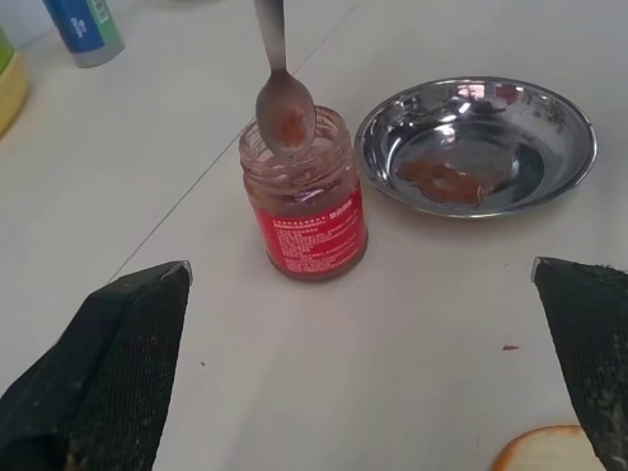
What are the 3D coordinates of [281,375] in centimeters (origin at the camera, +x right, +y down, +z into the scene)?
(-1.5, 6.7, 23.9)

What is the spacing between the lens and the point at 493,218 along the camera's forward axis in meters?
0.27

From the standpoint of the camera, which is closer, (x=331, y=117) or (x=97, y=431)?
(x=97, y=431)

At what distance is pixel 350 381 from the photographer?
230 mm

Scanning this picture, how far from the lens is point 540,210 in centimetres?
28.3

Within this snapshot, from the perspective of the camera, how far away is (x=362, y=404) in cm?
22.2

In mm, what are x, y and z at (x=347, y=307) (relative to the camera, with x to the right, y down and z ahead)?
(17, 38, 260)

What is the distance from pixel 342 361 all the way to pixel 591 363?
6.54 inches

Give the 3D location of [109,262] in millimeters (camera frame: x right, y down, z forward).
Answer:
(-128, 17, 317)

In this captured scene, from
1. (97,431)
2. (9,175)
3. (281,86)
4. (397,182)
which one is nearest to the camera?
(97,431)

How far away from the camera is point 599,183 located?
0.952 ft

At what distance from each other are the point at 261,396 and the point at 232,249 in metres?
0.10

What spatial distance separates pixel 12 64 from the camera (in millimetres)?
464

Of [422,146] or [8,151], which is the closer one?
[422,146]

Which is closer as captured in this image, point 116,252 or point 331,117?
point 331,117

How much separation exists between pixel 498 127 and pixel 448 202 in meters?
0.08

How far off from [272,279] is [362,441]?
104 millimetres

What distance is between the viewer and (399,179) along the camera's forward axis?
32.1 centimetres

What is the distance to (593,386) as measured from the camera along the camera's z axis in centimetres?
8.0

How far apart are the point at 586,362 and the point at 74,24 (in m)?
0.59

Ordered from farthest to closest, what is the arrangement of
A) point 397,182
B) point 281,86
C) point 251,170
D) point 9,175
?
point 9,175 → point 397,182 → point 251,170 → point 281,86

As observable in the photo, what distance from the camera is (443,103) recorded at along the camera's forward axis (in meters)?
0.35

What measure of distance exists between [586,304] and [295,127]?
153 millimetres
